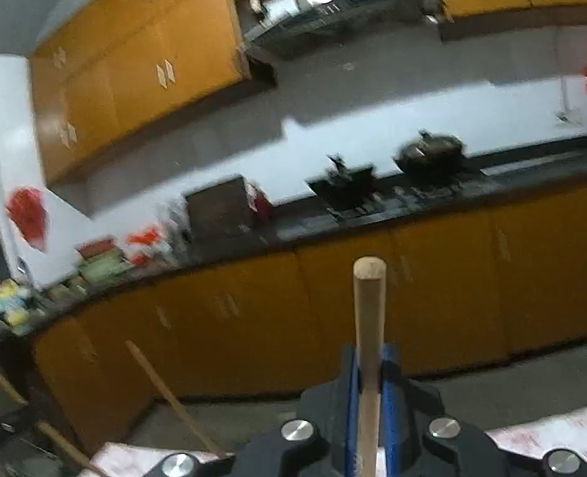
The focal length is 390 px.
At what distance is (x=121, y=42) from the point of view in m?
1.81

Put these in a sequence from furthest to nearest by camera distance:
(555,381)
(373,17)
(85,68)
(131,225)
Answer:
(131,225) > (85,68) > (373,17) > (555,381)

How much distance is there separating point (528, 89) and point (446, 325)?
125.9 centimetres

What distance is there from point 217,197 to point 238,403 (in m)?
1.12

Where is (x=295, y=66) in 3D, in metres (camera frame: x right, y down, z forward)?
(-0.021, -0.918, 1.935)

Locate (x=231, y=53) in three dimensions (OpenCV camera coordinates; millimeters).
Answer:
(-318, -849, 1635)

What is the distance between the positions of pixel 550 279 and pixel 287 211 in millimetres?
1356

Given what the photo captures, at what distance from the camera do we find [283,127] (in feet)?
6.64

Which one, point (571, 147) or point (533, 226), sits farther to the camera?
point (571, 147)

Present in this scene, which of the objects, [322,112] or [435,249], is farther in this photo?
[322,112]

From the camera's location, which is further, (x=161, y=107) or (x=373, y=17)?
(x=161, y=107)

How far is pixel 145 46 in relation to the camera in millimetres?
1766

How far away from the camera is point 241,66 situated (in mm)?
1649

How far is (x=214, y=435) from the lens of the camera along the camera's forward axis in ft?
5.40

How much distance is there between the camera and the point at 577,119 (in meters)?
1.51

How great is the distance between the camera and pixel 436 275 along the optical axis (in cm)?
138.5

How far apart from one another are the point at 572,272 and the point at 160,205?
7.101 feet

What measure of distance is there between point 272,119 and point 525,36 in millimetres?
1417

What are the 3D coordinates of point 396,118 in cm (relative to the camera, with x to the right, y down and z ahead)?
(49.5, -60.8, 182.9)

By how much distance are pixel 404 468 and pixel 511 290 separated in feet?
4.89

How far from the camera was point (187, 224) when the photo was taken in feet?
7.44

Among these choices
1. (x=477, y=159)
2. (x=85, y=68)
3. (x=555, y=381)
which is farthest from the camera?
(x=85, y=68)

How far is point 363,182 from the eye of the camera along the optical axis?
1.62m
